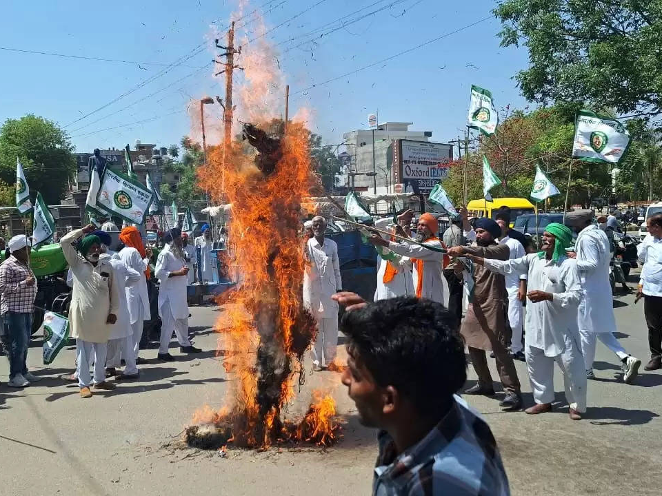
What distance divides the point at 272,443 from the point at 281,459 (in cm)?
34

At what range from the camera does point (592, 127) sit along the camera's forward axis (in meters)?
10.5

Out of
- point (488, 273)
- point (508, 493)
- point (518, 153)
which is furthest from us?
point (518, 153)

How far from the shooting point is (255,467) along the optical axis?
507cm

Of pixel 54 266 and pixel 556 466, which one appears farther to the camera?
pixel 54 266

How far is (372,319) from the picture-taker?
193 centimetres

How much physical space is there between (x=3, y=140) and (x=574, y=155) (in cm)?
5644

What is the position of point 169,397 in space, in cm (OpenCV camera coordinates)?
(-190, 176, 737)

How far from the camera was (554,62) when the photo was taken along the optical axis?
19.9 metres

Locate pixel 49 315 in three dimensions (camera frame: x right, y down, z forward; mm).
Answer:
(-3716, 887, 8186)

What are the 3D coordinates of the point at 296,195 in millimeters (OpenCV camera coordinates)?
(-297, -449, 5457)

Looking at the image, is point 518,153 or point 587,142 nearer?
point 587,142

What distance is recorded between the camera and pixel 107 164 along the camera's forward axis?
11651 millimetres

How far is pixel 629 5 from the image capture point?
1878cm

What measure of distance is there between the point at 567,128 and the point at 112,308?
27.5 metres

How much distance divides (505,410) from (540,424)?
497mm

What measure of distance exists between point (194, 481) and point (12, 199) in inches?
1887

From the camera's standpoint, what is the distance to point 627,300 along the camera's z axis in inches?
571

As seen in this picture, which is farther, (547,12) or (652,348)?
(547,12)

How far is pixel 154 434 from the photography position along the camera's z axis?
601 centimetres

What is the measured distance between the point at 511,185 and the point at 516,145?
8.53 ft

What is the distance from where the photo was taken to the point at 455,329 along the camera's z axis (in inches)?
76.7

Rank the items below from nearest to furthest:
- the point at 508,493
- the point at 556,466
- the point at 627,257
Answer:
the point at 508,493, the point at 556,466, the point at 627,257
